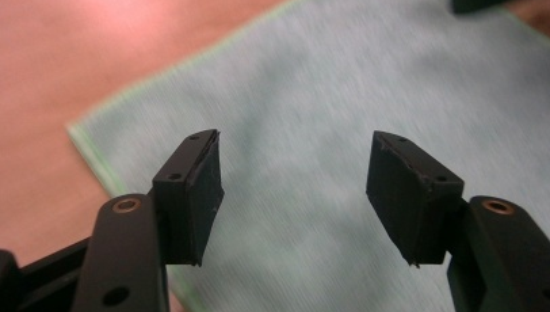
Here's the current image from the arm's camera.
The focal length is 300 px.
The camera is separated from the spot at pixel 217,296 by 11 cm.
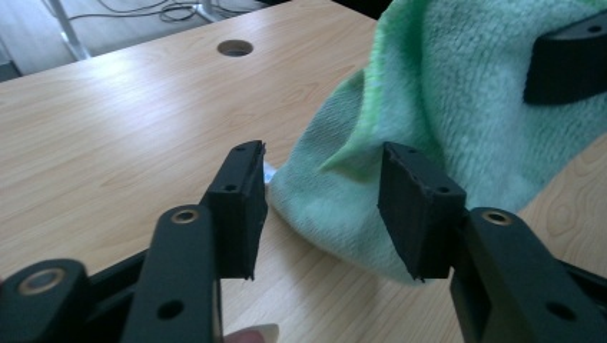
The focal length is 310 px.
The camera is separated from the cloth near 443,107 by 11 cm.
